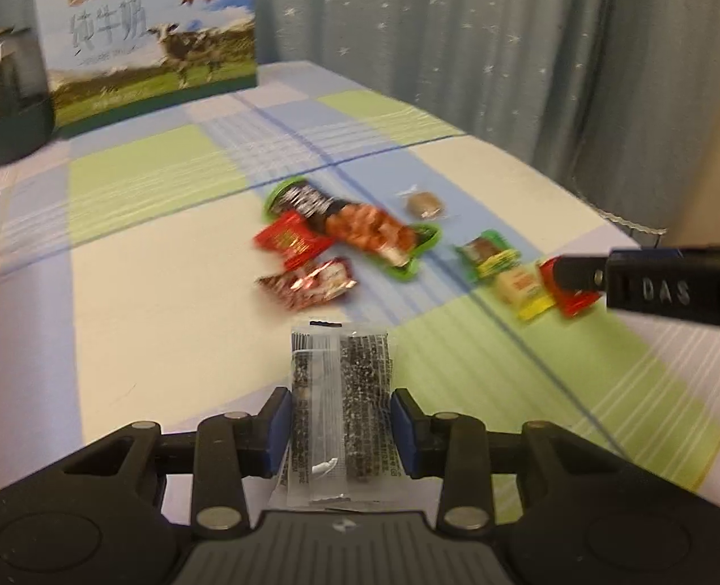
Relative to the camera, the black sesame bar packet at [340, 406] sits at a depth of 0.150 m.
Looking through the camera, pixel [353, 235] is about 0.255 m away.
Comparing pixel [50, 178] with pixel [271, 268], the object at greater depth is pixel [50, 178].
Measured from the camera, pixel [109, 98] is 0.416 m away.
Comparing pixel [561, 104] and pixel [114, 208], the more distant object is pixel [561, 104].
The range from the camera to pixel [620, 430] is 0.175 m.
The distance from pixel [50, 178] to the black sesame bar packet at [340, 406] is 0.392 m.
The direct distance between pixel [620, 430] and pixel [353, 235] works out to 0.188 m.
